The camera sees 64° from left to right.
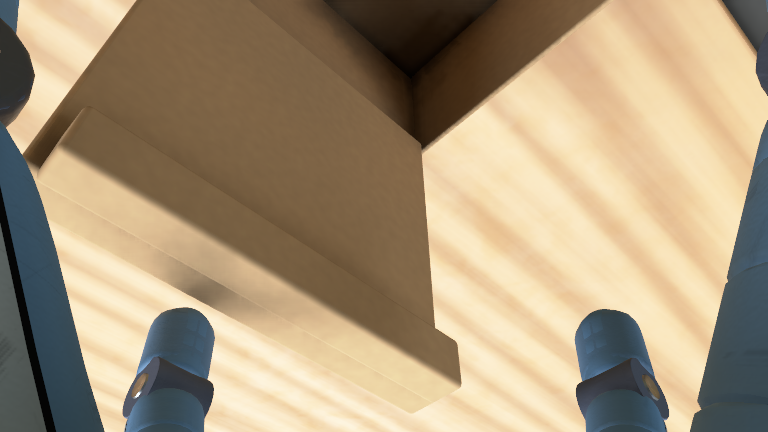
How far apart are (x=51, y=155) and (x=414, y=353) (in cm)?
11.9

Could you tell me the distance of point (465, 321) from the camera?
57.9cm

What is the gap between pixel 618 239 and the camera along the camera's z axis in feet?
1.669

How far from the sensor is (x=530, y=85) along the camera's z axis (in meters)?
0.414

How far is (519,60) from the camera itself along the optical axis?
0.313m

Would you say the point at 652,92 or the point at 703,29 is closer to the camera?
the point at 703,29

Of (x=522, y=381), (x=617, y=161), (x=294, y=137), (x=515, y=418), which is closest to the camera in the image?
(x=294, y=137)

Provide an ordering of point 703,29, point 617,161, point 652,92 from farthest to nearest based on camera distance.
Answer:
point 617,161, point 652,92, point 703,29

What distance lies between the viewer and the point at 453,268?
532 mm

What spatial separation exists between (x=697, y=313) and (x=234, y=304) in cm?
51.2

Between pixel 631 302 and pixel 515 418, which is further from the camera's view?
pixel 515 418

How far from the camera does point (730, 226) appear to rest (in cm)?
49.9

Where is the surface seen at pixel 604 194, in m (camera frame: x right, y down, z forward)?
(0.170, -0.017, 0.477)

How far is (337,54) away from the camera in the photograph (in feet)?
1.121

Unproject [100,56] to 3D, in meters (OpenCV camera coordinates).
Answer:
(-0.088, -0.050, 0.193)

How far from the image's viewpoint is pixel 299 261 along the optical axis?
0.606 feet

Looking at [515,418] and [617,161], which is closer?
[617,161]

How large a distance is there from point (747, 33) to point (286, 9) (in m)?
0.310

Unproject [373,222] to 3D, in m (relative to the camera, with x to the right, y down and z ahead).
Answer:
(-0.004, 0.003, 0.257)

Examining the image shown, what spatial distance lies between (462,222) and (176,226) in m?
0.355

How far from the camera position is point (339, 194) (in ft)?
0.820

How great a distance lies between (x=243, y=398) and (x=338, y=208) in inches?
19.12

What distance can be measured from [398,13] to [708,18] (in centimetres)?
19.2
